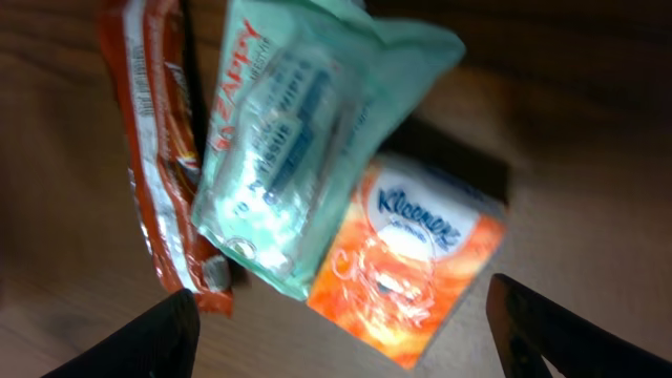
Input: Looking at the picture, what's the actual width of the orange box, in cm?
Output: 4.7 centimetres
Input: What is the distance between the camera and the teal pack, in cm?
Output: 10.1 centimetres
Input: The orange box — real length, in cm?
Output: 7.3 centimetres
